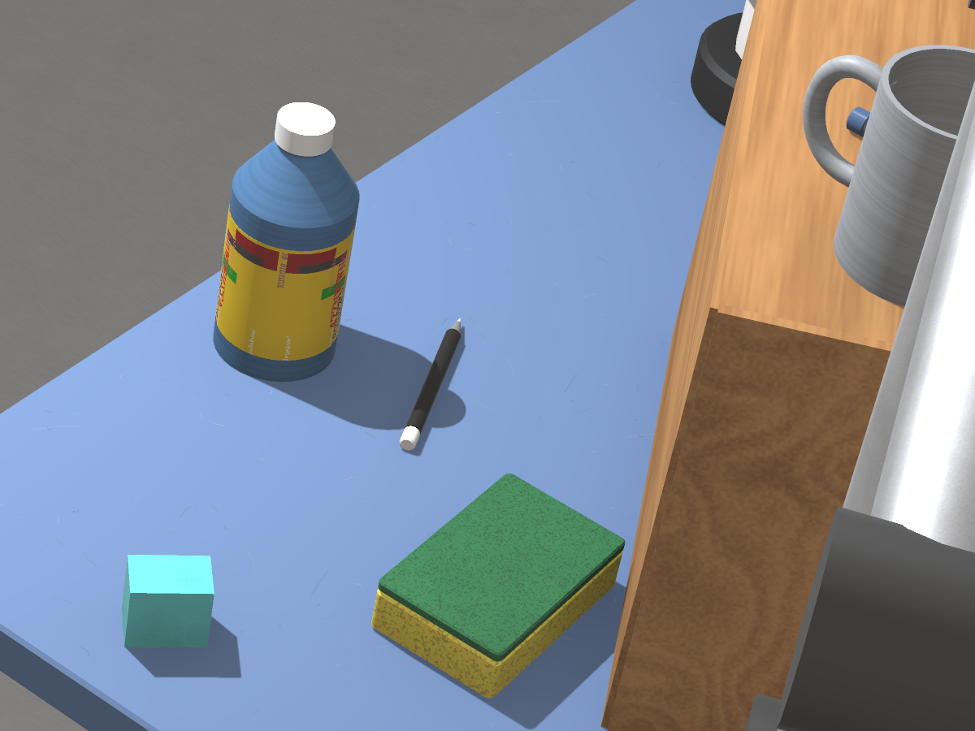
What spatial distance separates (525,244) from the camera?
167.8 centimetres

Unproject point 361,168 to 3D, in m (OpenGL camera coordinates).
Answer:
(-0.140, 0.218, -3.188)

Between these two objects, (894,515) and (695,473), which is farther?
(695,473)

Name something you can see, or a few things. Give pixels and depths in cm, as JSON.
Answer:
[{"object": "sponge", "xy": [497, 584], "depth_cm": 140.1}, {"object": "pen", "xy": [431, 387], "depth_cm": 154.7}]

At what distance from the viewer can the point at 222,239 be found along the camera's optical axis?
9.998 ft

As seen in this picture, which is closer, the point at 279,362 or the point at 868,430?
the point at 868,430

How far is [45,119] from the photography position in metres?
3.165

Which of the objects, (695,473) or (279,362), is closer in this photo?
(695,473)

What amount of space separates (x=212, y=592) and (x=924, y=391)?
1.860ft

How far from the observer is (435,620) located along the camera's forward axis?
4.523ft

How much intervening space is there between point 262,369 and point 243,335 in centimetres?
2.3

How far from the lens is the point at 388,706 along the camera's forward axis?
4.498ft

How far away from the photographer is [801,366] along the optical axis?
1.230m

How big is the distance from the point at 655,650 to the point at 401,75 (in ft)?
6.776

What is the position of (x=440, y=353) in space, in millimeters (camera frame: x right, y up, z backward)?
(-26, 6, -1572)

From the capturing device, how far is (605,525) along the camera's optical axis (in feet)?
4.910

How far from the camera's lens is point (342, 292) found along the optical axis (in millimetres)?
1536

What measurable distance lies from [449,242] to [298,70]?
168.6 centimetres
